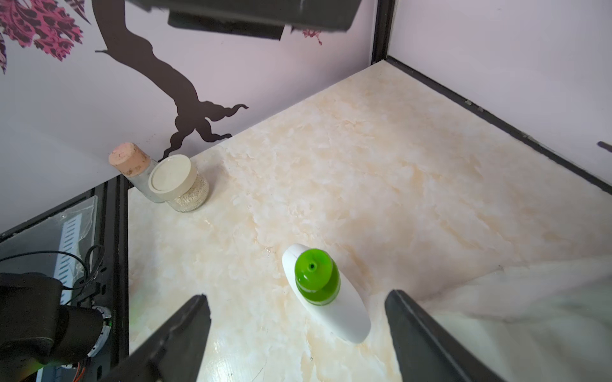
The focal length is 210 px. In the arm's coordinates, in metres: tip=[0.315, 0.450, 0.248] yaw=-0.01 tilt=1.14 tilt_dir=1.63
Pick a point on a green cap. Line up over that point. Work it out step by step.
Green cap: at (317, 275)
Where the gripper would land: (325, 345)
Gap right in the picture ≈ 0.007 m (measured parallel to the ground, though from here the point appears left of the landing spot)
Gap up in the picture ≈ 0.020 m
Picture right, in the arm's axes = (cos(yaw), sin(yaw)) = (cos(-0.01), sin(-0.01)) = (1.000, -0.010)
Picture up, in the arm's axes = (-sin(yaw), cos(yaw)) = (0.010, 1.000)
Move = gap right · picture right + gap up · picture up = 0.007 · (1.000, -0.010) + 0.020 · (0.010, 1.000) = (0.007, 0.020) m
New position = tip + move = (0.315, 0.450) + (0.007, 0.020) = (0.322, 0.470) m
Length of the move = √(0.007² + 0.020²) = 0.021 m
Lined up already (within 0.02 m)? 0.021 ≥ 0.02, so no
